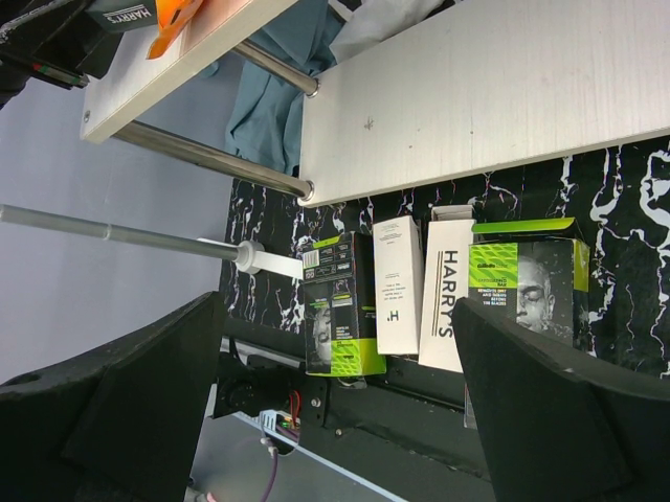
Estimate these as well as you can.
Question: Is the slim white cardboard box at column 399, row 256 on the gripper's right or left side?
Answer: Right.

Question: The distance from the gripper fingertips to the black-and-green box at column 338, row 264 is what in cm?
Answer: 39.0 cm.

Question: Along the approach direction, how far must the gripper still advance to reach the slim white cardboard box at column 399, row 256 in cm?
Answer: 23.8 cm.

